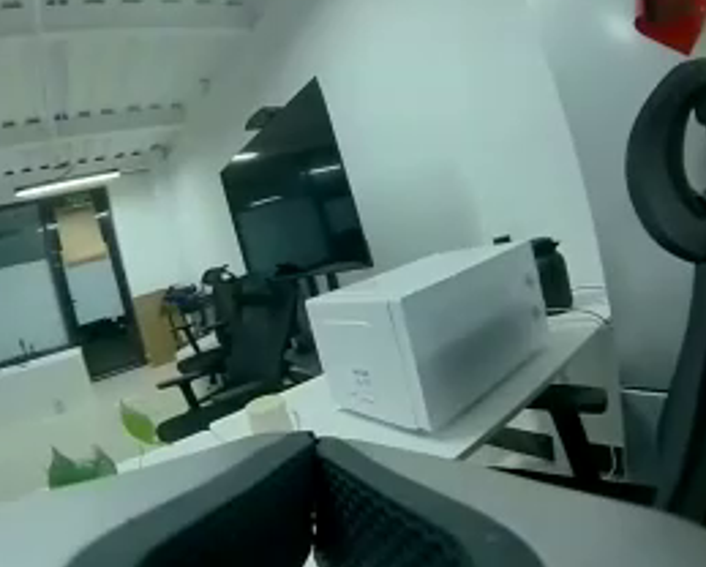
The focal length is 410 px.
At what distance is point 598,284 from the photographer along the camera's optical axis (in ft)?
4.12

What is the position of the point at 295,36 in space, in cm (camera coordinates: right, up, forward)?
(-32.6, 146.8, 217.1)

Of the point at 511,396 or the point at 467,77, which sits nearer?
the point at 511,396

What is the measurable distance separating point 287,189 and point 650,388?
1452 mm

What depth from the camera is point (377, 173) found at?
198.8 cm

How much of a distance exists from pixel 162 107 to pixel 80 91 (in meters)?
1.00

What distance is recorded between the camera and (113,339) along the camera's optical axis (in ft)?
14.49

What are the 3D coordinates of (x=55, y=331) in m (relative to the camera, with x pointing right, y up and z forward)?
(-3.485, -0.644, 4.186)

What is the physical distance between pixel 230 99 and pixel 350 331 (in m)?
2.96

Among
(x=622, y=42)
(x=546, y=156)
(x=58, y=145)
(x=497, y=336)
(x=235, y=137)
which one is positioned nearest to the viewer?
(x=622, y=42)

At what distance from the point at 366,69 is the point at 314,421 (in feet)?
5.40

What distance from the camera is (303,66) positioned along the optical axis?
2.20 meters

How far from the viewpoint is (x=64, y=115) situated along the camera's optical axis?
3170 mm

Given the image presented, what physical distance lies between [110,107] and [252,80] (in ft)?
5.83

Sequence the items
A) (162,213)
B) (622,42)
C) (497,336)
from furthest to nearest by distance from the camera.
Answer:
(162,213) → (497,336) → (622,42)

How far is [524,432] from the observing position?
1630mm

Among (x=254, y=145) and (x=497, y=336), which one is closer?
(x=497, y=336)

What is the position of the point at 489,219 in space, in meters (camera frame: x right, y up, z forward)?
(0.538, 0.245, 1.575)

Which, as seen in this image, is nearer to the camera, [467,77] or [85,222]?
[467,77]

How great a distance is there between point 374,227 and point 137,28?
6.291 ft

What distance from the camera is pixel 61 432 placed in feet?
10.74

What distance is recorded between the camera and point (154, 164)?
4.70m

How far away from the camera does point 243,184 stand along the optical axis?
2087 mm
